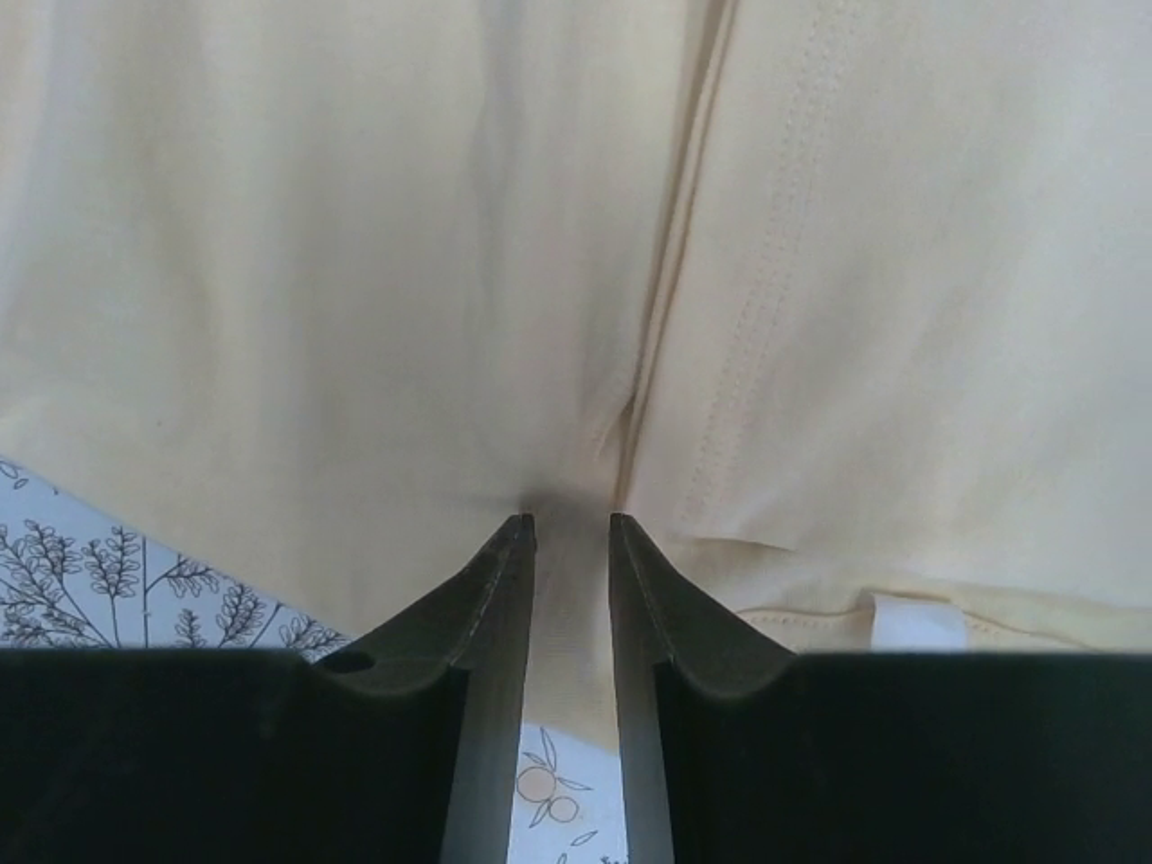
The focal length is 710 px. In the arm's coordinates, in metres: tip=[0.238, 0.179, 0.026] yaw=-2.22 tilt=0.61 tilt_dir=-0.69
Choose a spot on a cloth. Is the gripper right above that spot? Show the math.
Cloth: at (369, 278)
Where the gripper would land: (569, 508)
Gap right in the picture ~ -0.042 m
Gap up in the picture ~ 0.052 m
Picture right, in the arm's axes = (cos(yaw), sin(yaw)) = (cos(-2.22), sin(-2.22)) = (-0.605, -0.797)
Picture up, in the arm's axes = (-sin(yaw), cos(yaw)) = (0.797, -0.605)
Move = gap right * picture right + gap up * picture up = -0.042 * (-0.605, -0.797) + 0.052 * (0.797, -0.605) = (0.067, 0.002) m
Goal = tip + move = (0.238, 0.179) + (0.067, 0.002) = (0.305, 0.181) m
Distance to move = sqrt(0.067**2 + 0.002**2) = 0.067 m
Lined up (within 0.02 m)? 0.067 >= 0.02, so no
